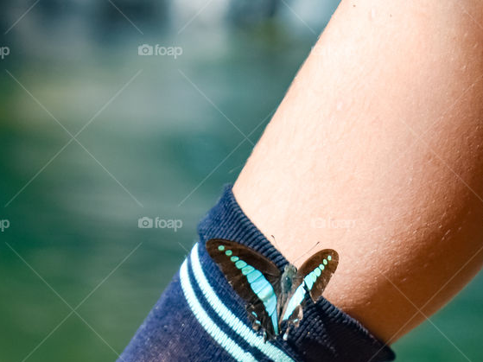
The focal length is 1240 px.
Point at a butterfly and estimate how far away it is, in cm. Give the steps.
Position in the image: (272, 283)
Endpoints: (206, 252), (317, 297)
Apparent span = √((317 - 206)² + (297 - 252)²) = 120 px
Actual span ≈ 4.1 cm
Distance from the camera = focal length · actual span / apparent span = 1240 · 4.1 / 120 = 42.4 cm
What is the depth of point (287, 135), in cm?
43.5
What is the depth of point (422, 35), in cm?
41.5
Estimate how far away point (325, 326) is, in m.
0.423
